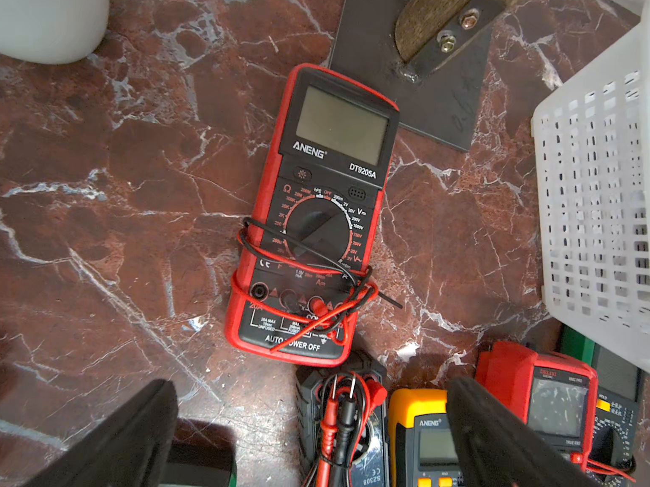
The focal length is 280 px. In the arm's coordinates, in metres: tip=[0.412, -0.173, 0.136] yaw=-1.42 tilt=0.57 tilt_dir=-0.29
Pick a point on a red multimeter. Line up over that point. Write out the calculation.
Red multimeter: at (318, 217)
Going straight down, the gripper lands at: (274, 323)
Error right in the picture ≈ 0.030 m
Error up in the picture ≈ 0.063 m
Picture right, in the arm's axes = (cos(yaw), sin(yaw)) = (cos(-1.42), sin(-1.42)) = (0.150, -0.989)
Picture up, in the arm's axes = (-sin(yaw), cos(yaw)) = (0.989, 0.150)
Move = error right × picture right + error up × picture up = 0.030 × (0.150, -0.989) + 0.063 × (0.989, 0.150) = (0.067, -0.020) m
Goal = tip + move = (0.412, -0.173) + (0.067, -0.020) = (0.479, -0.193) m
Length of the move = √(0.067² + (-0.020)²) = 0.070 m
Lined up before moving (within 0.02 m)? 0.070 ≥ 0.02, so no
